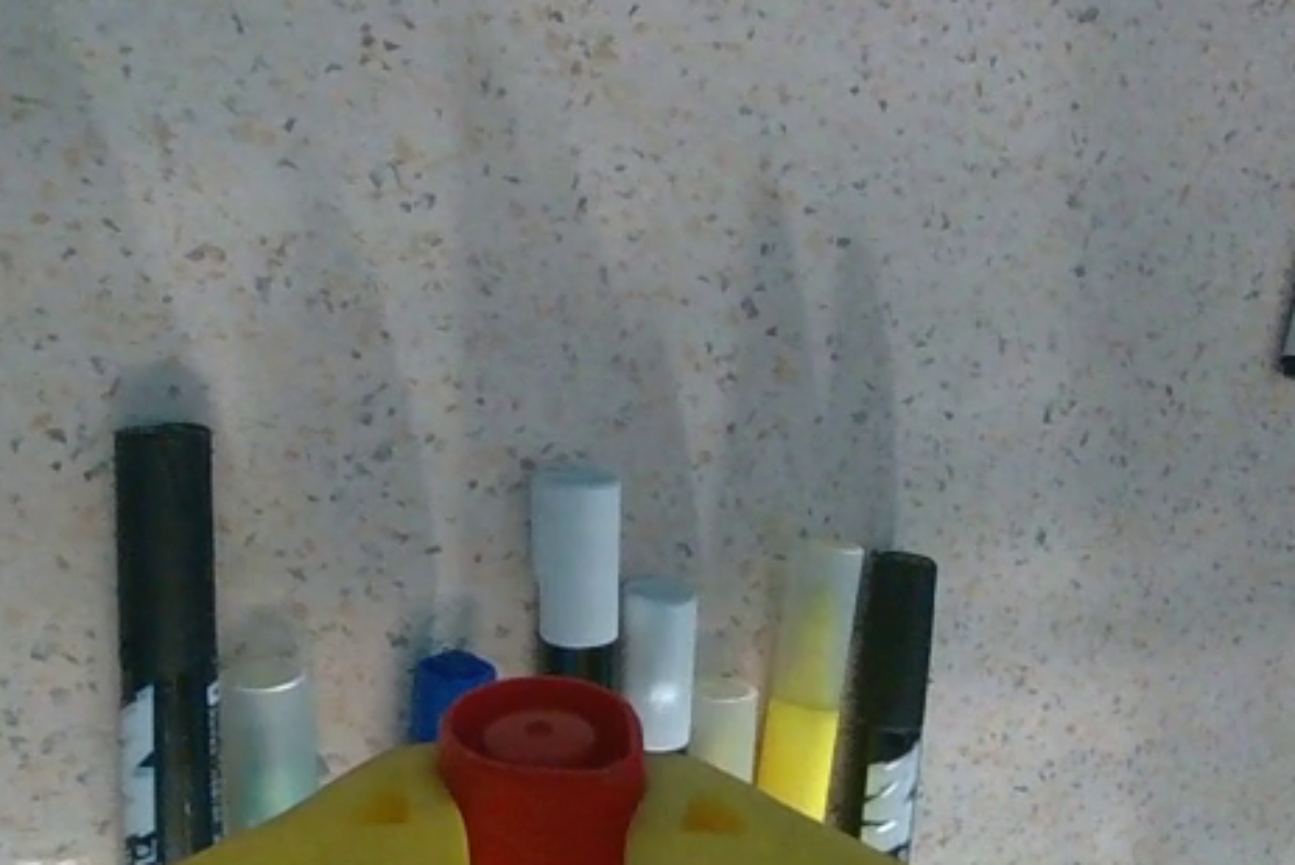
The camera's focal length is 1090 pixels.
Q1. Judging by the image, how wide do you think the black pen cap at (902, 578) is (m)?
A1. ~0.015 meters

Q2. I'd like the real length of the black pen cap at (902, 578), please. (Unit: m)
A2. ~0.040 meters

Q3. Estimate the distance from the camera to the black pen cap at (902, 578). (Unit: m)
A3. ~0.243 meters

